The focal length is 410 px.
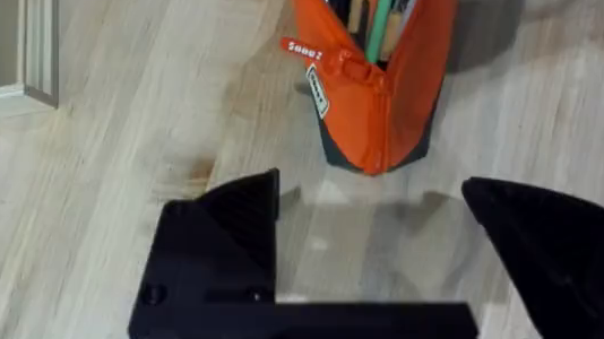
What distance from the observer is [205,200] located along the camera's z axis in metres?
0.161

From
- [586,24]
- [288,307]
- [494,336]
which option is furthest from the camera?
[586,24]

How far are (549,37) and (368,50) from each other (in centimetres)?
15.6

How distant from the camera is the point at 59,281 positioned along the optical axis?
13.33 inches

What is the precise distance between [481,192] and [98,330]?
306 mm

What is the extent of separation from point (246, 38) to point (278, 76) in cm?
4.7

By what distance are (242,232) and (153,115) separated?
0.811 feet

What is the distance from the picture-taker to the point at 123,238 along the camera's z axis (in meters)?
0.340

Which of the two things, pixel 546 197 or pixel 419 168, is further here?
pixel 419 168

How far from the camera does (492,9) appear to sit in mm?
344

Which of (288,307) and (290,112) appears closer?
(288,307)

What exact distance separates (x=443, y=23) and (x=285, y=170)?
6.17 inches

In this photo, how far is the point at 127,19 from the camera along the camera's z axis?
37.7 cm

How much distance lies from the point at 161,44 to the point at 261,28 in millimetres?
94

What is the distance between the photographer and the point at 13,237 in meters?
0.350

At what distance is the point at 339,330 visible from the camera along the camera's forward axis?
0.098 meters

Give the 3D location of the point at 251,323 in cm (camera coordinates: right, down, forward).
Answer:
(-1.2, 3.8, 10.2)

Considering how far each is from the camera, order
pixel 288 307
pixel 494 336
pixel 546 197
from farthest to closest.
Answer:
pixel 494 336, pixel 546 197, pixel 288 307

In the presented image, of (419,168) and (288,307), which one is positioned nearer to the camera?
(288,307)

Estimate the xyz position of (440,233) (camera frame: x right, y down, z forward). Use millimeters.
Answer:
(104, 48, 317)

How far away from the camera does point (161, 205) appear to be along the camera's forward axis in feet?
1.120

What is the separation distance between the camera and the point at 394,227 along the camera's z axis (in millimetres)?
321

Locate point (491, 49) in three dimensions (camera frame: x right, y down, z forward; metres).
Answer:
(0.152, -0.097, 0.338)
